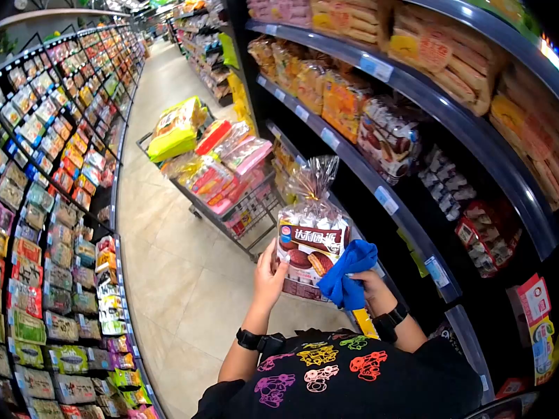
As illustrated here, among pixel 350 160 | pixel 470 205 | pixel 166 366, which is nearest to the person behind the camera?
pixel 470 205

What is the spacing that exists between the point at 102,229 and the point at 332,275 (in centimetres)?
248.3

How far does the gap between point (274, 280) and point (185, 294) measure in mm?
1358

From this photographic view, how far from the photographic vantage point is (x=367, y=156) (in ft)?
1.751

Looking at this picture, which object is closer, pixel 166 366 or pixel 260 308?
pixel 260 308

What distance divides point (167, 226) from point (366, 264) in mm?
1830

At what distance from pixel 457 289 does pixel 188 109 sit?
1.133 m

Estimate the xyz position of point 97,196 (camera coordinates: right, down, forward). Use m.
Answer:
(-2.121, -0.147, 1.854)

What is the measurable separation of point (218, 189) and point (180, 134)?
277mm

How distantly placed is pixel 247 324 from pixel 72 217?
6.204 feet

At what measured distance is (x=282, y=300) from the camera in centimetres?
136.7

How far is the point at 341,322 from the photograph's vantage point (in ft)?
3.953

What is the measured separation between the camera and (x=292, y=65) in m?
0.658

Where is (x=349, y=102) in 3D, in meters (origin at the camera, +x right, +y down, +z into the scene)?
(0.187, -0.278, 0.495)

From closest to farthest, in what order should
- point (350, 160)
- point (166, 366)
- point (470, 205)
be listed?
1. point (470, 205)
2. point (350, 160)
3. point (166, 366)

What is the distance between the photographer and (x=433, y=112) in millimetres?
252

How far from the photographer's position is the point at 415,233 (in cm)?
44.8

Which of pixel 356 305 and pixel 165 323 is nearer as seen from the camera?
pixel 356 305

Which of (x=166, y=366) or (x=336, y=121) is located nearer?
(x=336, y=121)

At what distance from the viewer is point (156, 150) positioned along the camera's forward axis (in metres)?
0.747

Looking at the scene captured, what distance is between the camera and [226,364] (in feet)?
1.122

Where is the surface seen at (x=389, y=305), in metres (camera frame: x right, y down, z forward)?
(0.239, 0.204, 0.385)

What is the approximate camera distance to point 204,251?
5.263ft
